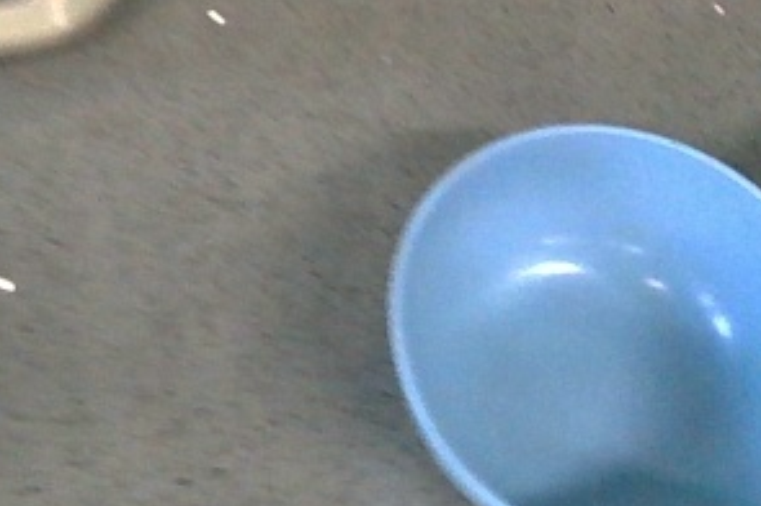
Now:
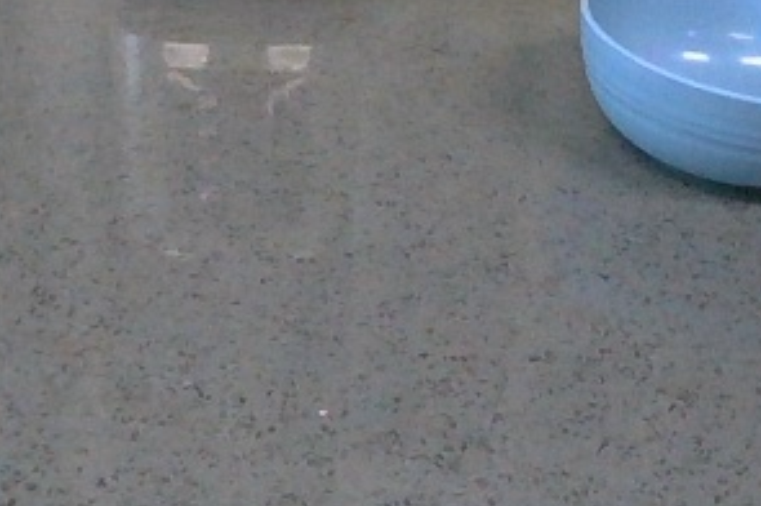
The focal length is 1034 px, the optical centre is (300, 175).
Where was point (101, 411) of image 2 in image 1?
out of view
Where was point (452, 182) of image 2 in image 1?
out of view
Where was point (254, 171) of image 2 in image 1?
out of view
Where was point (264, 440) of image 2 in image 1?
out of view
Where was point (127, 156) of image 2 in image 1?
out of view
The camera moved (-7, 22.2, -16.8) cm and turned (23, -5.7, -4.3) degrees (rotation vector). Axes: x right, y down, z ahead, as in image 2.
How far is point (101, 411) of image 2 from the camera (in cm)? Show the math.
In image 1: out of view, so can't triangulate
Depth by eye: about 30.2 cm
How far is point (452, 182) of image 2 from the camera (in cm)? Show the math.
In image 1: out of view, so can't triangulate
Depth by eye: about 41.8 cm
